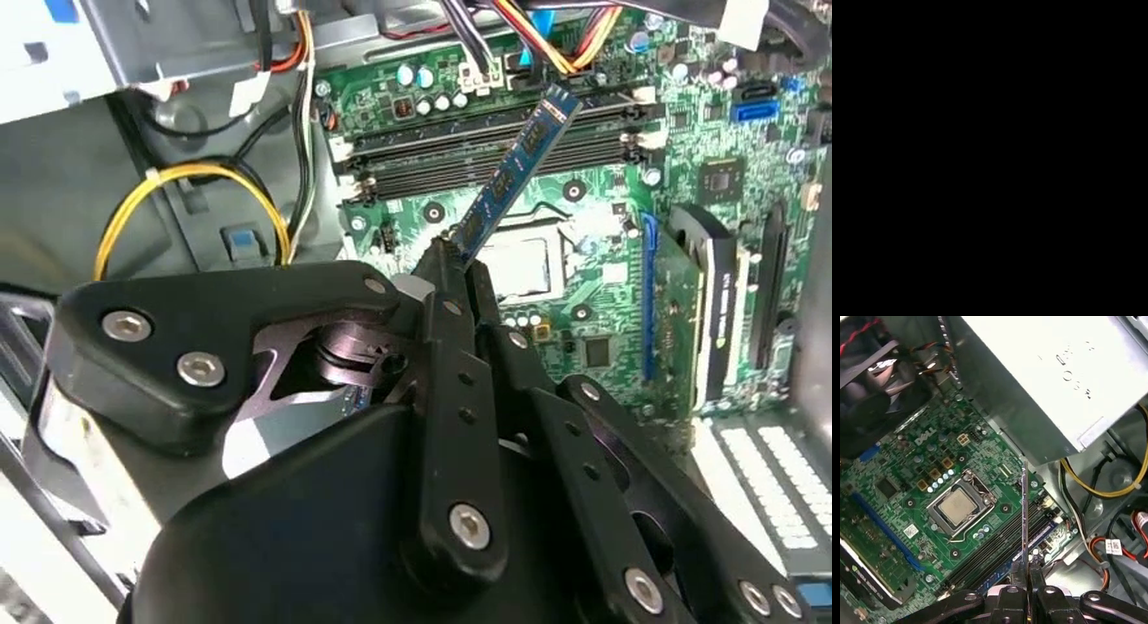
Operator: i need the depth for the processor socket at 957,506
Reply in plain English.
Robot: In camera coordinates, the processor socket at 957,506 has a depth of 28 centimeters.
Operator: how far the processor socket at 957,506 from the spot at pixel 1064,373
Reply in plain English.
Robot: The spot at pixel 1064,373 lies at a distance from the processor socket at 957,506 of about 18 centimeters.
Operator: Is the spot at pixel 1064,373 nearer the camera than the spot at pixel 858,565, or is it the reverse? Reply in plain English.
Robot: Depth-wise, of the spot at pixel 1064,373 and the spot at pixel 858,565, the nearer is the spot at pixel 1064,373.
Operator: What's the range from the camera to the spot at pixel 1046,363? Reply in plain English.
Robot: Relative to the camera, the spot at pixel 1046,363 sits at a depth of 15 centimeters.
